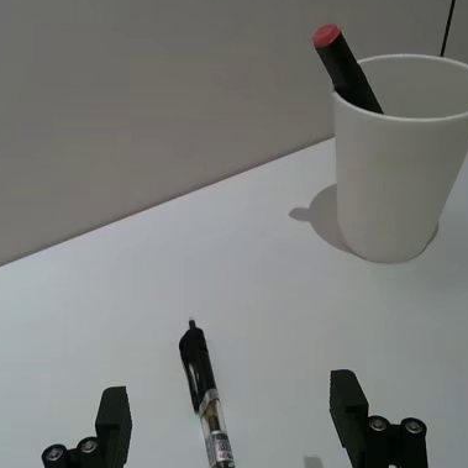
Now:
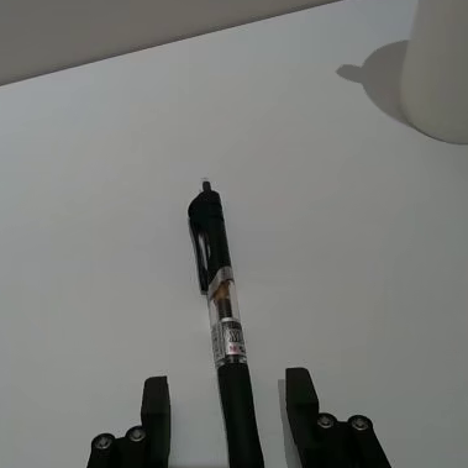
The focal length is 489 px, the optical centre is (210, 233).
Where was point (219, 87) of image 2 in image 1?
[196, 239]
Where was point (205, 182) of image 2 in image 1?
[191, 320]
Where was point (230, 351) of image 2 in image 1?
[220, 458]
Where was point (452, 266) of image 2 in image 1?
[393, 366]
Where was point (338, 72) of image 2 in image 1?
[290, 214]
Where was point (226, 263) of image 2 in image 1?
[212, 386]
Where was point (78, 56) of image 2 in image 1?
[83, 227]
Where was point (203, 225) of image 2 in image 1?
[191, 356]
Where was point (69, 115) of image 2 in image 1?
[79, 277]
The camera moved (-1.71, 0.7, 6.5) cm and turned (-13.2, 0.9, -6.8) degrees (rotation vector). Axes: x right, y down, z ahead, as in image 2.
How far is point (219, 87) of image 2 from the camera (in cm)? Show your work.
Match in image 1: (196, 239)
Lens distortion: small
Corrected for the turn = (196, 239) rotated by (13.2, -0.9, 6.8) degrees = (194, 123)
Parallax in y = 123 - 87 = 36 px
Pixels from centre = 123 - 233 = -110 px
Depth = (focal length * move down - pixels from centre * move ahead) / parallax = (489 * 0.7 - (-110) * 6.5) / 36 = (342.3 - (-715)) / 36 = 1057.3 / 36 = 29.4 cm
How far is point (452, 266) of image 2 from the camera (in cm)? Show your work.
Match in image 1: (393, 366)
Lens distortion: small
Corrected for the turn = (393, 366) rotated by (13.2, -0.9, 6.8) degrees = (368, 269)
Parallax in x = 368 - 452 = -84 px
Pixels from centre = 368 - 210 = 158 px
Depth = (focal length * move right - pixels from centre * move ahead) / parallax = (489 * (-1.71) - 158 * 6.5) / (-84) = (-836.19 - 1027) / (-84) = -1863.19 / (-84) = 22.2 cm
